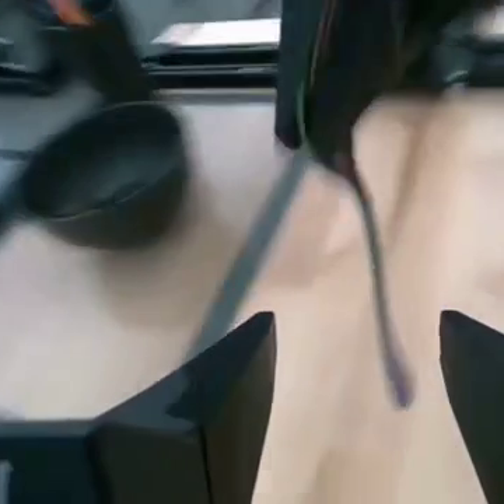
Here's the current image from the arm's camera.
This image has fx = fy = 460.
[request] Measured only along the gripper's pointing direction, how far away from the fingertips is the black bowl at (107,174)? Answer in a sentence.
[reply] Moving straight along its axis, the tool tip reaches the level of the black bowl at (107,174) after 0.323 m.
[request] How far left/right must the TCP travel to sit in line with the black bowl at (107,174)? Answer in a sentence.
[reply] The lateral offset of the black bowl at (107,174) from the gripper fingertips is 0.209 m to the left.
